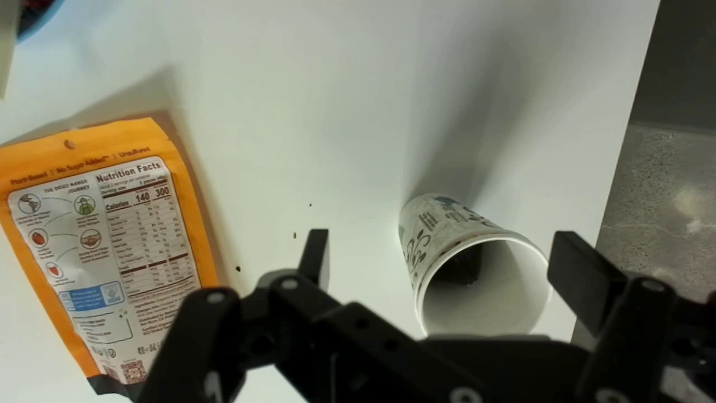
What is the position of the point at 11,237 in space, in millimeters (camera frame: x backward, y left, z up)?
(-310, 264, -26)

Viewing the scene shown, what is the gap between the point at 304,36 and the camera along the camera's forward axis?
0.30m

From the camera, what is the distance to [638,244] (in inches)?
52.35

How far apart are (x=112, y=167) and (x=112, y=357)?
0.481ft

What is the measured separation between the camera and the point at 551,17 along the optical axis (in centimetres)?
32.5

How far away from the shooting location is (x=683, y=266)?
4.525 ft

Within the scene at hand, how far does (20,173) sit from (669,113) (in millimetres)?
703

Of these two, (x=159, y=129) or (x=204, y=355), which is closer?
(x=204, y=355)

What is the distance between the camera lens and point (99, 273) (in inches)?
12.08

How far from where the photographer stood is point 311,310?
0.10m

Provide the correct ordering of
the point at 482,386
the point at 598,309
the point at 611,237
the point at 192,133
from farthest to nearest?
the point at 611,237 → the point at 192,133 → the point at 598,309 → the point at 482,386

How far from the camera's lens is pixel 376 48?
1.034 feet

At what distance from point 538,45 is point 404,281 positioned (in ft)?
0.77

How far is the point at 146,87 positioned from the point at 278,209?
134 mm

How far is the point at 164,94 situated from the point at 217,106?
0.124 ft

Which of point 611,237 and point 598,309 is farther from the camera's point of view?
point 611,237

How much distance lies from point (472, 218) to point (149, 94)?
25.1cm

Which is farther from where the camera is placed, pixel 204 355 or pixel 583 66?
pixel 583 66

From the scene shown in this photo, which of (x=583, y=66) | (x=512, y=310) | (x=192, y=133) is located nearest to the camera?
(x=512, y=310)

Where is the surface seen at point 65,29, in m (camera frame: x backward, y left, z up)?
(-0.282, 0.202, 0.119)

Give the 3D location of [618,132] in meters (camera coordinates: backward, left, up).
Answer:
(-0.366, -0.230, 0.063)

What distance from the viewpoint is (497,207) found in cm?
37.5

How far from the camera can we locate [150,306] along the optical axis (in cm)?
31.3
